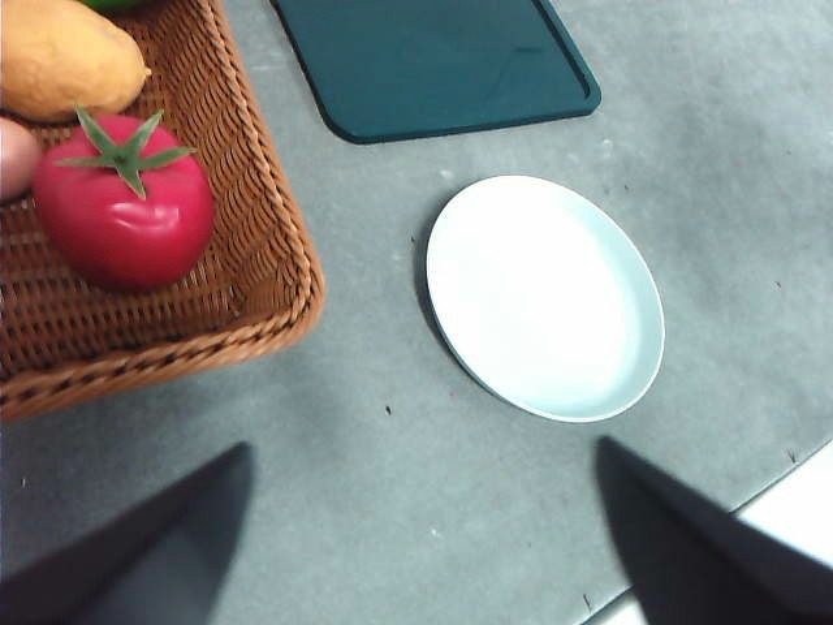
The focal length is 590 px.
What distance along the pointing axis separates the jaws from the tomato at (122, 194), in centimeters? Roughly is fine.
approximately 16 cm

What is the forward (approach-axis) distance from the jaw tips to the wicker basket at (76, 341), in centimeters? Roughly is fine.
approximately 17 cm

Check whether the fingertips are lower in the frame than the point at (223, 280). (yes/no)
yes

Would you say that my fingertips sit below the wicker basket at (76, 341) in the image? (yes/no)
yes

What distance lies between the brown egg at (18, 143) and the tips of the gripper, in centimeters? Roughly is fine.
approximately 28 cm

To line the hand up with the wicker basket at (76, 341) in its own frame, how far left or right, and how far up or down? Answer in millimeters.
176 mm to the left, then 47 mm down

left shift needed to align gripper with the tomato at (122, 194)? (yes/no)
yes

